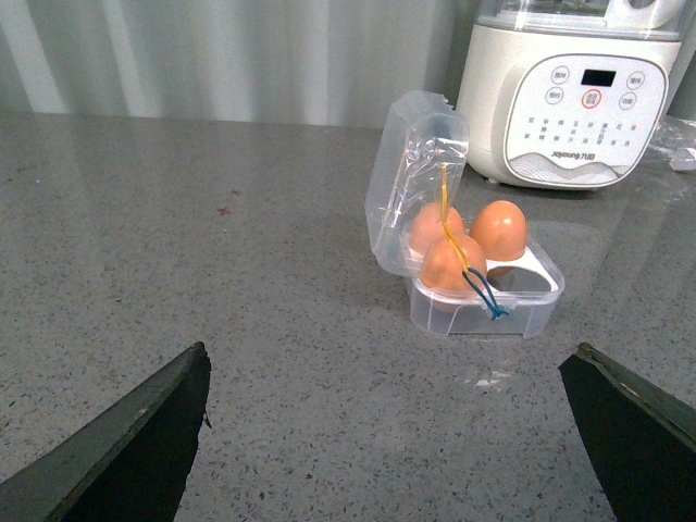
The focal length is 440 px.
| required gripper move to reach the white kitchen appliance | right: 21 centimeters, up: 2 centimeters, forward: 38 centimeters |
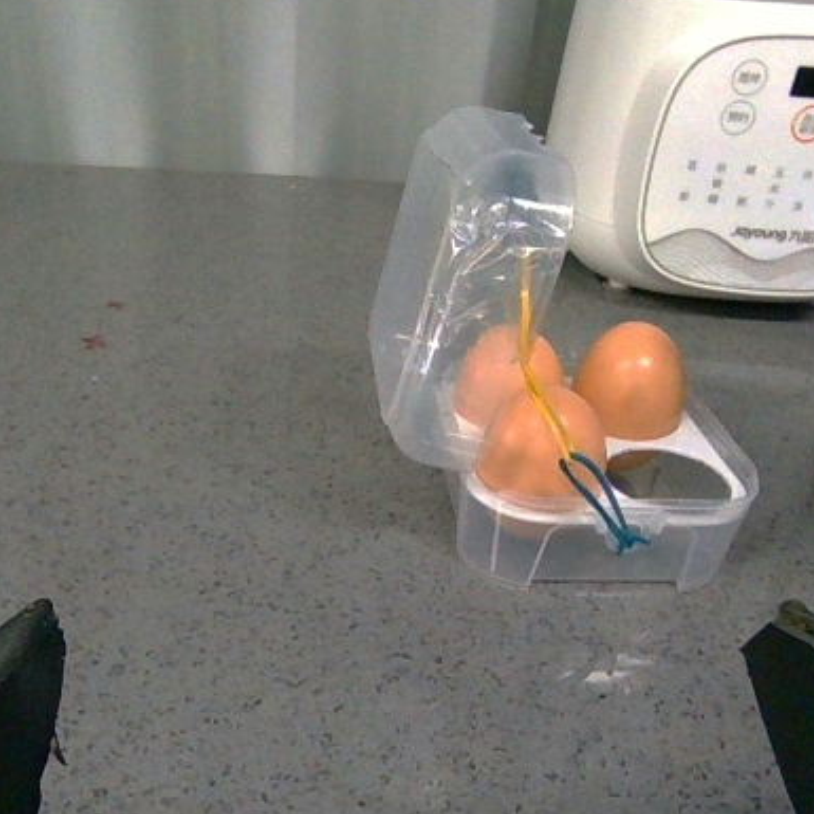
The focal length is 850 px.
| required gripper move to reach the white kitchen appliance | right: 19 centimeters, up: 3 centimeters, forward: 38 centimeters |
